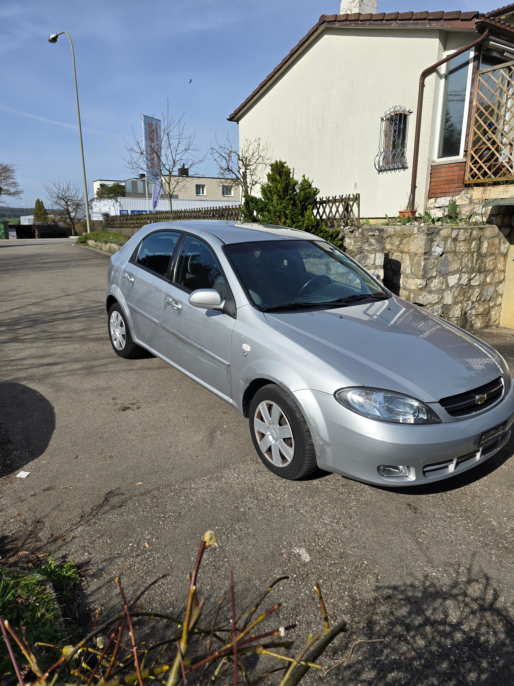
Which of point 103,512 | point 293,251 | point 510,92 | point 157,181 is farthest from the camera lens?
point 157,181

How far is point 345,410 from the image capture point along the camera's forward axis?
112 inches

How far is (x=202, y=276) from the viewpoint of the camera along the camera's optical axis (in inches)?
167

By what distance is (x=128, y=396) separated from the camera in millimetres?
4859

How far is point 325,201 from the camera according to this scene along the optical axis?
33.8 feet

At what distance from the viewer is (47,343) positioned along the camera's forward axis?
21.4 ft

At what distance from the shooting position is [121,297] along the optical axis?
5.43m

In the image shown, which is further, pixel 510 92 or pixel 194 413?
pixel 510 92

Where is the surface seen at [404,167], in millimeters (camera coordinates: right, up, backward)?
(3374, 4001, -10922)

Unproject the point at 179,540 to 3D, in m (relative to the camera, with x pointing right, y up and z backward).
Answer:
(-0.44, -1.14, -2.75)

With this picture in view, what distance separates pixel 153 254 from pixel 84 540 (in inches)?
122

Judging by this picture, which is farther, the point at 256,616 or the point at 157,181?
the point at 157,181

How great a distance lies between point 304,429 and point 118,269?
136 inches

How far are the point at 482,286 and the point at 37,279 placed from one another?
10.2 meters

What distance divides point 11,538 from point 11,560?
21cm

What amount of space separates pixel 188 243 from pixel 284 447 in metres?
2.25

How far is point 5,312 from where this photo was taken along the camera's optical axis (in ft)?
27.1

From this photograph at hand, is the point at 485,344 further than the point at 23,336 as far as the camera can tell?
No

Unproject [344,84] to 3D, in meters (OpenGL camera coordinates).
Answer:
(2.32, 6.82, -12.59)

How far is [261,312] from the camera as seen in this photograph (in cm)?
361

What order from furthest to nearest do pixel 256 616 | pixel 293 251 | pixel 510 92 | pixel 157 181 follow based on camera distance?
pixel 157 181 → pixel 510 92 → pixel 293 251 → pixel 256 616

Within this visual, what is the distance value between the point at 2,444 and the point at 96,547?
5.36ft

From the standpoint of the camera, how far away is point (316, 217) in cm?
970
